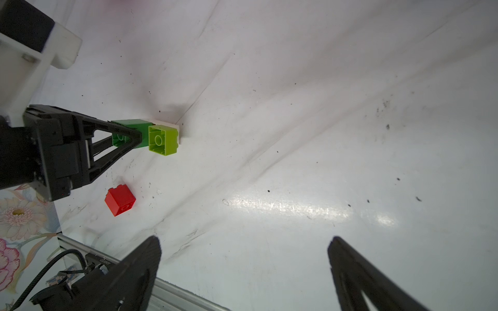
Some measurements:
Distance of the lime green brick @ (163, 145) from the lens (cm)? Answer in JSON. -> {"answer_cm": 22.7}
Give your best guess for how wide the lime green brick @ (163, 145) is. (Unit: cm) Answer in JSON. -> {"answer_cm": 3.8}
